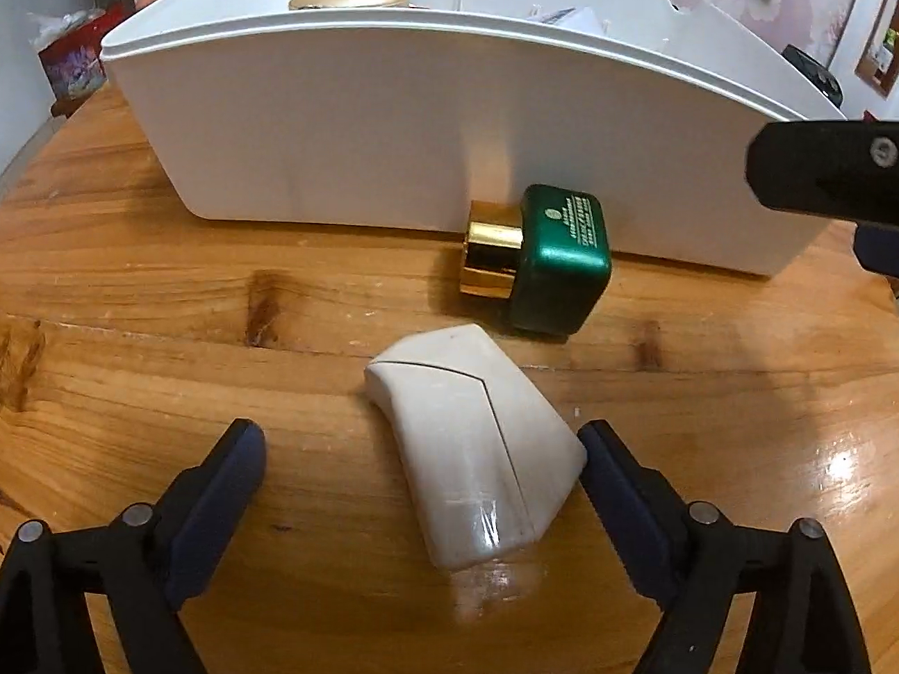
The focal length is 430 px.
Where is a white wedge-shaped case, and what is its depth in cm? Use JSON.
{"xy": [475, 449], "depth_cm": 9.2}
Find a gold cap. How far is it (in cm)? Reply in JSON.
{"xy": [493, 248], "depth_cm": 11.7}
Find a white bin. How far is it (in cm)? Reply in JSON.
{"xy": [347, 122], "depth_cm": 11.3}
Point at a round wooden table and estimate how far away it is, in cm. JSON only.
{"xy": [138, 331], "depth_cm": 13.0}
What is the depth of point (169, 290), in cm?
14.1
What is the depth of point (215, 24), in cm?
8.4
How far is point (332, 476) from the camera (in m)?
0.11
